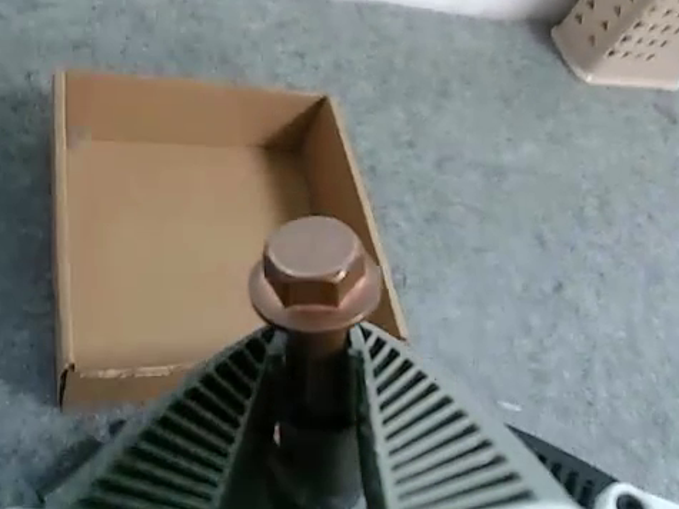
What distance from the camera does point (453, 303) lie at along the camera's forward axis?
0.41m

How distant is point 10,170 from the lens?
33.2 cm

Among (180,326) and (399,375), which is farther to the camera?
(180,326)

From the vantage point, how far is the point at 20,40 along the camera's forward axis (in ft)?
1.24

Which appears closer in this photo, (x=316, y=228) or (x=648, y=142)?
(x=316, y=228)

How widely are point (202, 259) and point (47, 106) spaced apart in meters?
0.13

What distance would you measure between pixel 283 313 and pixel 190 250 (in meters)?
0.25

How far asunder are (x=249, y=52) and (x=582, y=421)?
0.32 meters

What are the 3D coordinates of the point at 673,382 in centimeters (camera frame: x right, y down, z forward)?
(22.6, 8.6, 44.7)

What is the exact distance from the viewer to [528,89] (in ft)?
1.84

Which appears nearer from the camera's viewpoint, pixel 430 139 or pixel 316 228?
pixel 316 228

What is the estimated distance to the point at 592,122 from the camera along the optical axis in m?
0.57

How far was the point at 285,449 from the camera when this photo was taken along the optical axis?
12.6 centimetres

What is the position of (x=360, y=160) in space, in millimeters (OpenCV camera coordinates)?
(15, -64, 436)

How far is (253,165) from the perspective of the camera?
39.6cm

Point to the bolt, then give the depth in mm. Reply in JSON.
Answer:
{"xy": [316, 273], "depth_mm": 100}

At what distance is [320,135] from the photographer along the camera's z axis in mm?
385
